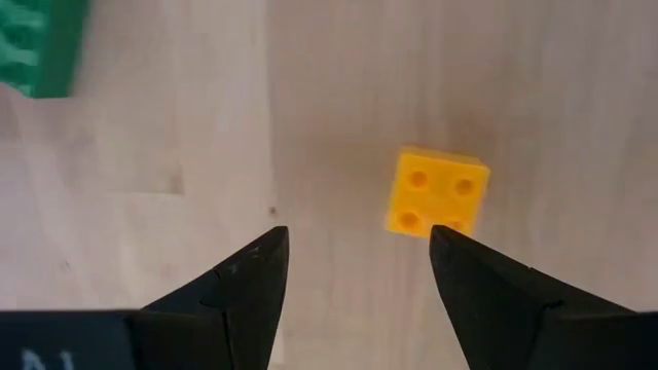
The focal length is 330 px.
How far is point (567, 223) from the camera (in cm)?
13.4
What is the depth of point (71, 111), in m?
0.163
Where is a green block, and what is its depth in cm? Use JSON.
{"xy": [39, 44], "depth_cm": 13.6}
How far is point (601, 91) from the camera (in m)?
0.120
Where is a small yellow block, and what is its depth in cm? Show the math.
Location: (436, 192)
Edge pixels: (393, 186), (480, 204)
Size in the image = sqrt((480 - 393)**2 + (204 - 186)**2) = 89 px
Real size ~ 3.1 cm
Distance = focal length * real size / size in the image = 330 * 3.1 / 89 = 11.5 cm
